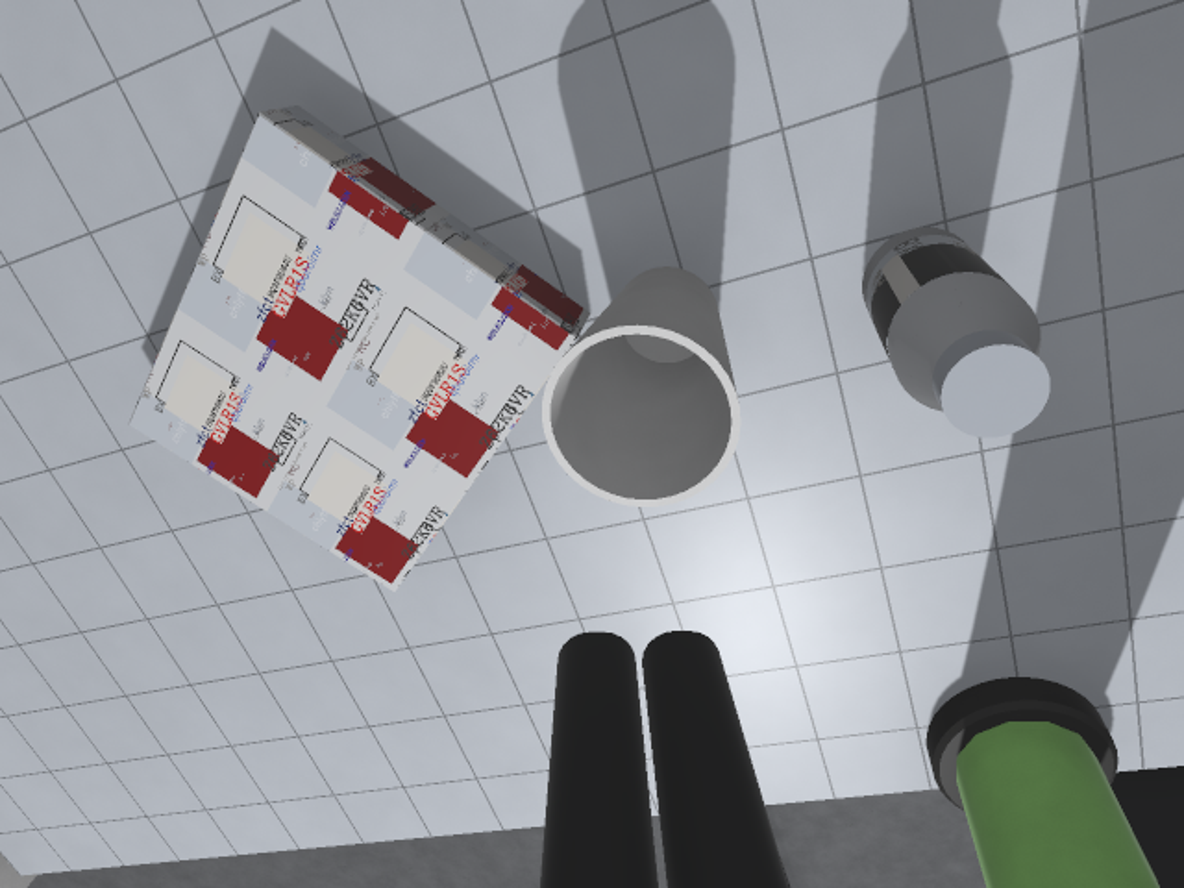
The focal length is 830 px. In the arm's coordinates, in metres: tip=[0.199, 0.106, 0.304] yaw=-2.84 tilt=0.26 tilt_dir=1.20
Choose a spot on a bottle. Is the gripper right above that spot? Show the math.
Bottle: pixel (957, 332)
Going straight down, the gripper lands at: (709, 235)
Error right in the picture ~ 0.080 m
Error up in the picture ~ -0.005 m
Picture right, in the arm's axes = (cos(yaw), sin(yaw)) = (cos(-2.84), sin(-2.84)) = (-0.955, -0.297)
Picture up, in the arm's axes = (-sin(yaw), cos(yaw)) = (0.297, -0.955)
Move = error right * picture right + error up * picture up = 0.080 * (-0.955, -0.297) + (-0.005) * (0.297, -0.955) = (-0.078, -0.019) m
New position = tip + move = (0.199, 0.106) + (-0.078, -0.019) = (0.121, 0.087) m
Length of the move = sqrt((-0.078)**2 + (-0.019)**2) = 0.080 m
Lined up (within 0.02 m)? 0.080 >= 0.02, so no
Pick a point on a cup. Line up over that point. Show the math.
Cup: pixel (646, 394)
Going straight down, the gripper lands at: (709, 235)
Error right in the picture ~ -0.022 m
Error up in the picture ~ -0.060 m
Picture right, in the arm's axes = (cos(yaw), sin(yaw)) = (cos(-2.84), sin(-2.84)) = (-0.955, -0.297)
Picture up, in the arm's axes = (-sin(yaw), cos(yaw)) = (0.297, -0.955)
Move = error right * picture right + error up * picture up = -0.022 * (-0.955, -0.297) + (-0.060) * (0.297, -0.955) = (0.003, 0.064) m
New position = tip + move = (0.199, 0.106) + (0.003, 0.064) = (0.202, 0.170) m
Length of the move = sqrt(0.003**2 + 0.064**2) = 0.064 m
Already lined up (within 0.02 m)? 0.064 >= 0.02, so no
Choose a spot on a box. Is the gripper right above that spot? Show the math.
Box: pixel (348, 348)
Going straight down, the gripper lands at: (709, 235)
Error right in the picture ~ -0.157 m
Error up in the picture ~ -0.046 m
Picture right, in the arm's axes = (cos(yaw), sin(yaw)) = (cos(-2.84), sin(-2.84)) = (-0.955, -0.297)
Picture up, in the arm's axes = (-sin(yaw), cos(yaw)) = (0.297, -0.955)
Move = error right * picture right + error up * picture up = -0.157 * (-0.955, -0.297) + (-0.046) * (0.297, -0.955) = (0.136, 0.091) m
New position = tip + move = (0.199, 0.106) + (0.136, 0.091) = (0.335, 0.197) m
Length of the move = sqrt(0.136**2 + 0.091**2) = 0.164 m
Lined up (within 0.02 m)? 0.164 >= 0.02, so no
